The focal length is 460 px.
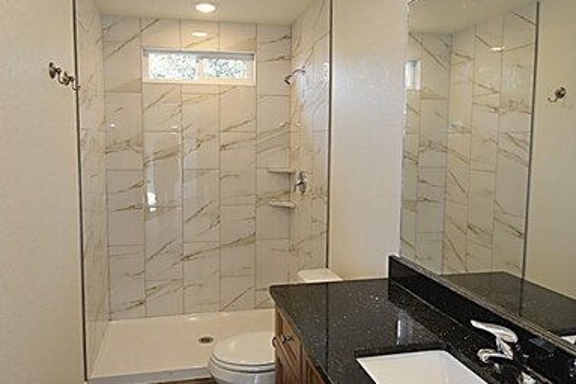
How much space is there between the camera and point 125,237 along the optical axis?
366 cm

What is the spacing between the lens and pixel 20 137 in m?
1.57

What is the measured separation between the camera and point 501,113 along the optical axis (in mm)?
1515

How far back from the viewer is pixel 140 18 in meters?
3.49

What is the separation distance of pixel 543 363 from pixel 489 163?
0.64 m

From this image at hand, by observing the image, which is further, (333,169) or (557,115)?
(333,169)

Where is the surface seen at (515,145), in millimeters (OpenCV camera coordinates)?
(686, -143, 1459)

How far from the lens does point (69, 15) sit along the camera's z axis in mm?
2387

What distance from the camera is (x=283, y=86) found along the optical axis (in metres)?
3.84

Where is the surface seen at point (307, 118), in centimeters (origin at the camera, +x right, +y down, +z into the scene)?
(13, -54, 337)

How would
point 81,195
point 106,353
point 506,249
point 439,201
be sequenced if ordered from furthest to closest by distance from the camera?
point 106,353 > point 81,195 > point 439,201 > point 506,249

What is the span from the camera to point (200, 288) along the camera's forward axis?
12.7ft

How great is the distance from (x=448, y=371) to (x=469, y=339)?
154mm

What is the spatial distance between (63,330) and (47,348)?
0.30 m

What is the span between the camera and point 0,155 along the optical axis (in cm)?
138

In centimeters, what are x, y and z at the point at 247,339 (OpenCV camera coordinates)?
(-23, 80, 253)

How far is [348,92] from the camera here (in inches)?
102

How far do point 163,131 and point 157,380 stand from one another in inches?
72.3

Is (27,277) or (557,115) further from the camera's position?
(27,277)

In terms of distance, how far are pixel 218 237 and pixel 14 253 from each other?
241 cm

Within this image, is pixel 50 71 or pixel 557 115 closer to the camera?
pixel 557 115

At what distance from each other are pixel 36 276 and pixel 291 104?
2.53 m

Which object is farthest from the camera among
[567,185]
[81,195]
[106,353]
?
[106,353]
